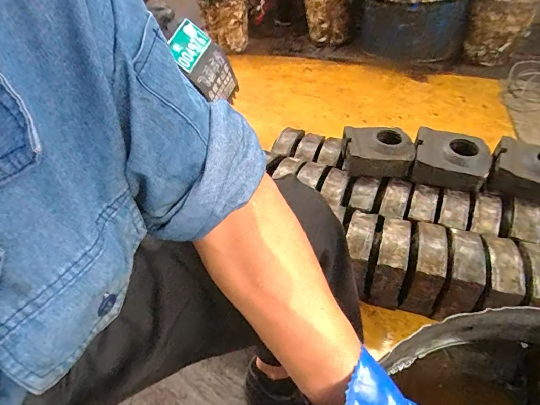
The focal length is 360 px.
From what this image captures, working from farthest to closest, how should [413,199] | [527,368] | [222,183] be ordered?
[413,199] → [527,368] → [222,183]

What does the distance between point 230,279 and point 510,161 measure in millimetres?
926

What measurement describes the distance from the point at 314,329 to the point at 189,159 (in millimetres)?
170

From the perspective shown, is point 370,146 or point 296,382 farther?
point 370,146

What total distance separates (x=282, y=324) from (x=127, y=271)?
13.2cm

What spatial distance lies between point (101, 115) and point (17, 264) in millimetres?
98

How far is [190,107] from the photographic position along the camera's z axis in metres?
0.26

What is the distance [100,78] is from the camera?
21.5 cm

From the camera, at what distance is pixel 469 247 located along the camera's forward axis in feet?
2.67

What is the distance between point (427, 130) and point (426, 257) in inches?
16.89

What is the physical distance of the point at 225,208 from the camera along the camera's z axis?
0.29 m

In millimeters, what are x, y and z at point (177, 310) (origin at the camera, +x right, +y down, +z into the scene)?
(-102, 119, 399)

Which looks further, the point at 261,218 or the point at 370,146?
the point at 370,146

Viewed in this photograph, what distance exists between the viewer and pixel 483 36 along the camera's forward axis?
1.96m

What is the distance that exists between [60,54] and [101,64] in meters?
0.02

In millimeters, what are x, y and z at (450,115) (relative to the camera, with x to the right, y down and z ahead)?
(822, -393, 1644)

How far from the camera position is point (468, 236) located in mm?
848

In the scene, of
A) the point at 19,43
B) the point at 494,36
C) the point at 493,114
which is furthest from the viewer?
the point at 494,36

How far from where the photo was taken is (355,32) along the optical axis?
7.255 feet

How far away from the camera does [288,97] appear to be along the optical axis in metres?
1.82

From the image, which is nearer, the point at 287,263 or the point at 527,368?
the point at 287,263

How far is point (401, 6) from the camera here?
6.199ft

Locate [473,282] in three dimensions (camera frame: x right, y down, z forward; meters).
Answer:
(0.425, 0.167, 0.755)
